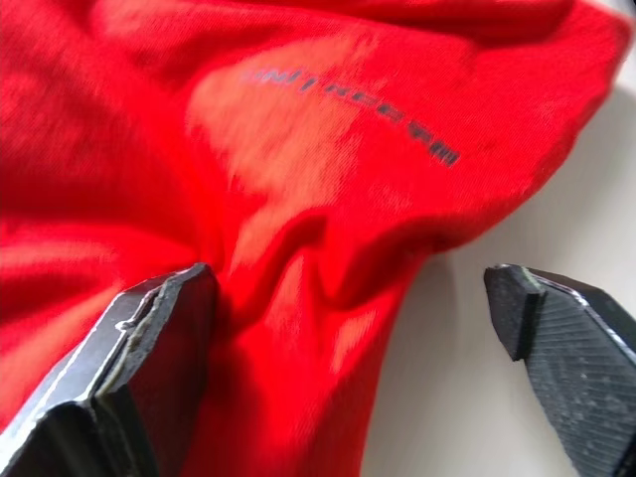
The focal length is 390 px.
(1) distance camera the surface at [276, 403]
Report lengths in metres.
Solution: I'd estimate 0.078 metres.
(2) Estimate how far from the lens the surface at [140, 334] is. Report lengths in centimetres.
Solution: Somewhere near 6.5 centimetres.
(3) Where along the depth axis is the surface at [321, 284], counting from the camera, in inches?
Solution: Its depth is about 3.5 inches.
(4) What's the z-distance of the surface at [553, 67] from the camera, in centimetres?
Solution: Around 12.8 centimetres.
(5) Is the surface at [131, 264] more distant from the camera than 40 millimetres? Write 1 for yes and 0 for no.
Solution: 1
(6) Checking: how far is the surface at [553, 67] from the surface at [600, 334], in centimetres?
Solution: 10.3 centimetres
